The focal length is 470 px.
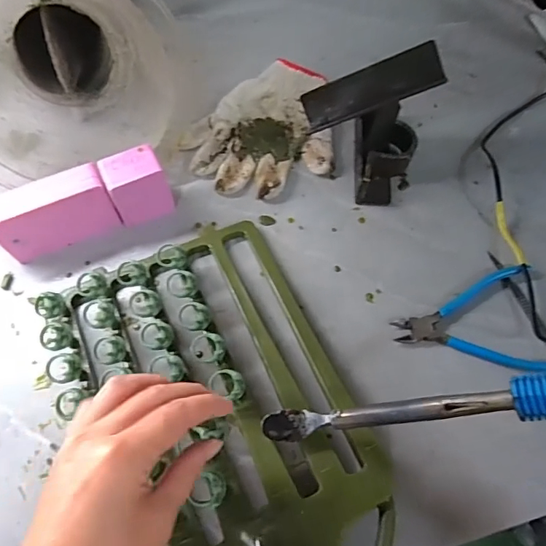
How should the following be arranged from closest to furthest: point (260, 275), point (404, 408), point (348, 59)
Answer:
point (404, 408)
point (260, 275)
point (348, 59)

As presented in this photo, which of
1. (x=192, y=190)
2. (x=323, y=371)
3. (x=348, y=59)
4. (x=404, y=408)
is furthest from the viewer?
(x=348, y=59)

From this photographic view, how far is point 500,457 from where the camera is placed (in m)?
0.387

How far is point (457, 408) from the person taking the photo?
0.960ft

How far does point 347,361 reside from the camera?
42.0cm

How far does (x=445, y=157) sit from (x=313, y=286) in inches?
9.12

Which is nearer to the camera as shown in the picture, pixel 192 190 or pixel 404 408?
pixel 404 408

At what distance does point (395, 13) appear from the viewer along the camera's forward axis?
0.661 m

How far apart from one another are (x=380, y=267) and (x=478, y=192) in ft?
0.484

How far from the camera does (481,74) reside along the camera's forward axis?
61.1cm

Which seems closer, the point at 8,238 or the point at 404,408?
the point at 404,408

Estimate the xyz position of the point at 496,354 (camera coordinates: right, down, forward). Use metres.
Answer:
(0.193, 0.071, 0.407)

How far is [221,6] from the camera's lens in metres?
0.662

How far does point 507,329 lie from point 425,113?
0.284m

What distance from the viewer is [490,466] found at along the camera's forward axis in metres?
0.387

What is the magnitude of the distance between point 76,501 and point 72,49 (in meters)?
0.558

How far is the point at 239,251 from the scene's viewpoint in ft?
1.557

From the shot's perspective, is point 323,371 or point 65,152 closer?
point 323,371

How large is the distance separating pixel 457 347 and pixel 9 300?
42.2cm

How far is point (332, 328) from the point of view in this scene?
437mm

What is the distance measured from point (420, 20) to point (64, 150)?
1.659ft

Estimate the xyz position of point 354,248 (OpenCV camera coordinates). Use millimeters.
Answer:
(83, -25, 480)

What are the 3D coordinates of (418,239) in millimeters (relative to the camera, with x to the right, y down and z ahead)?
(149, -34, 484)
